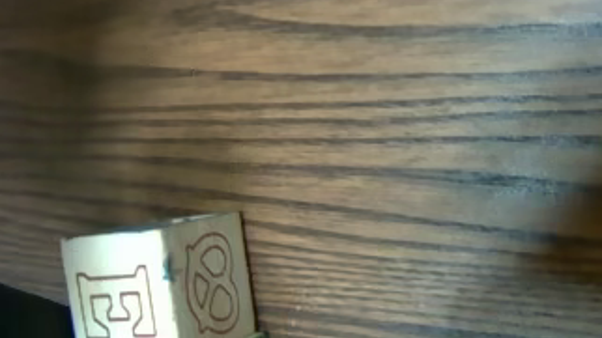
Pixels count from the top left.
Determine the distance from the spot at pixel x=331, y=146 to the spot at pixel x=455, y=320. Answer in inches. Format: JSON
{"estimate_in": 1.9}
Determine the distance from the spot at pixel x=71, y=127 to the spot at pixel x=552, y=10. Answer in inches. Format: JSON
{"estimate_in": 5.2}
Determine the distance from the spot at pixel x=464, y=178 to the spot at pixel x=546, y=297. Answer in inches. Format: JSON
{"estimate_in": 1.2}
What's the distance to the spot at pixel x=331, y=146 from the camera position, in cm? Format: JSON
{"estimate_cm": 14.1}
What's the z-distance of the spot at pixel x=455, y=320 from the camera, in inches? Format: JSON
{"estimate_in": 5.1}
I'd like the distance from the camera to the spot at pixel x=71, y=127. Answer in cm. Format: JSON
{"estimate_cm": 17.9}
